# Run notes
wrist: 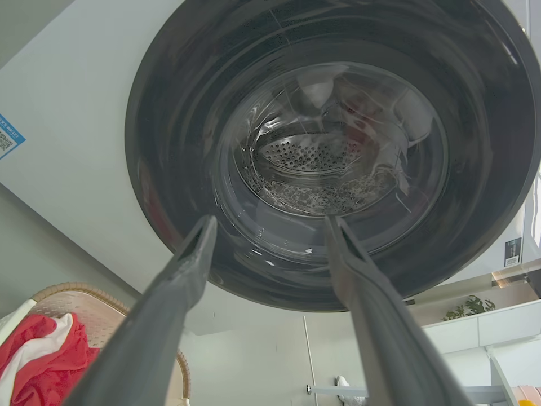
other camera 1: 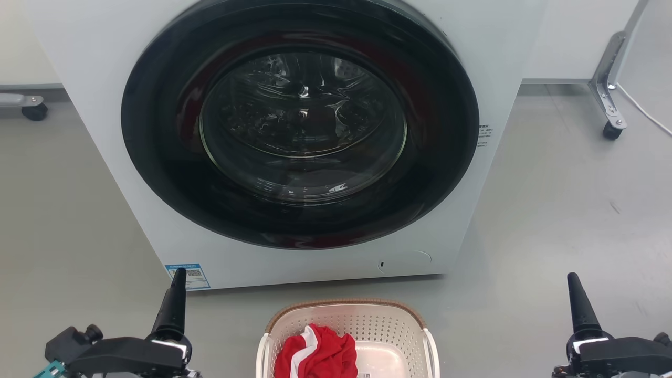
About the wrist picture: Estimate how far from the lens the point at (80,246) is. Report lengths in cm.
49 cm
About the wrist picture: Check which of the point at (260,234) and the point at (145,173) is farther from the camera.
the point at (260,234)
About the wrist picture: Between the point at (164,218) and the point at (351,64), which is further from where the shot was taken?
the point at (164,218)
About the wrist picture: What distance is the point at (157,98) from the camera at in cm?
31 cm
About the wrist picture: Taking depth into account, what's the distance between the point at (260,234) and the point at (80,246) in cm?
34 cm
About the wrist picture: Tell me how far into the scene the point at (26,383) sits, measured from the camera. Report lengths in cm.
29 cm
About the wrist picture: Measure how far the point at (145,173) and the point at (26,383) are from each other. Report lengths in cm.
28 cm
